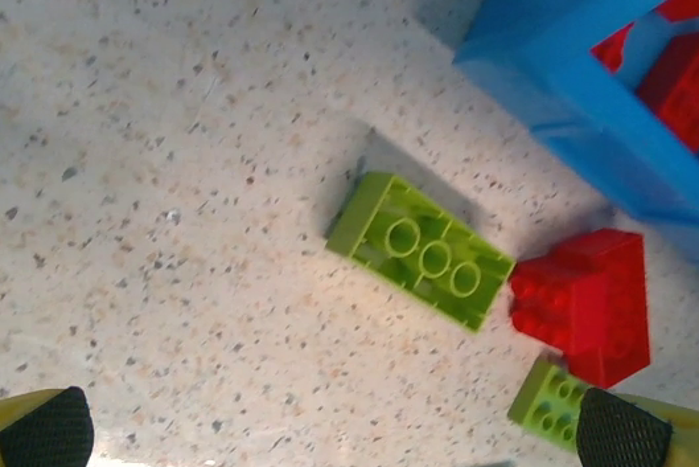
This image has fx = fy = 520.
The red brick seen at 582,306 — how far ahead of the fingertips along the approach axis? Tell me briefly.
9.8 centimetres forward.
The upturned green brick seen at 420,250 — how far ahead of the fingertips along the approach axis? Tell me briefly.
8.7 centimetres forward.
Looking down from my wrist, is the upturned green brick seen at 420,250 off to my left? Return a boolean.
false
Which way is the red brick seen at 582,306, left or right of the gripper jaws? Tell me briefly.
I'd say right.
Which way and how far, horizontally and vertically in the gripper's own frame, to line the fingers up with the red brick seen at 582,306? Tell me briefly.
Go 9.6 centimetres right and 4.4 centimetres down.
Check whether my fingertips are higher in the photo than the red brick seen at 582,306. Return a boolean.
False.
